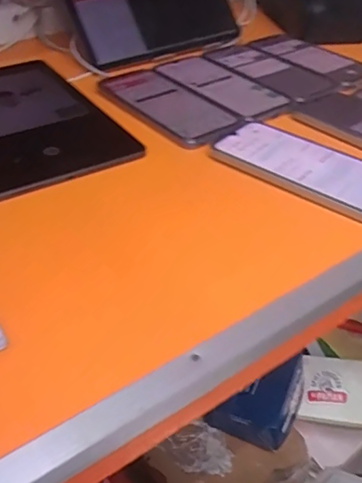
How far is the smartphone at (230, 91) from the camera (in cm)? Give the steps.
Edge pixels: (167, 63), (275, 114)
Physical size across the line of sight ≈ 13.8 cm
Apparent size = √((275 − 167)² + (114 − 63)²) = 119 px
Focal length ≈ 470 px
Depth = focal length × physical size ÷ apparent size = 470 × 13.8 ÷ 119 = 54.5 cm
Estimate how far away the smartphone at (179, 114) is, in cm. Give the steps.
Edge pixels: (106, 78), (216, 139)
Physical size across the line of sight ≈ 13.7 cm
Apparent size = √((216 − 106)² + (139 − 78)²) = 126 px
Depth = focal length × physical size ÷ apparent size = 470 × 13.7 ÷ 126 = 51.1 cm
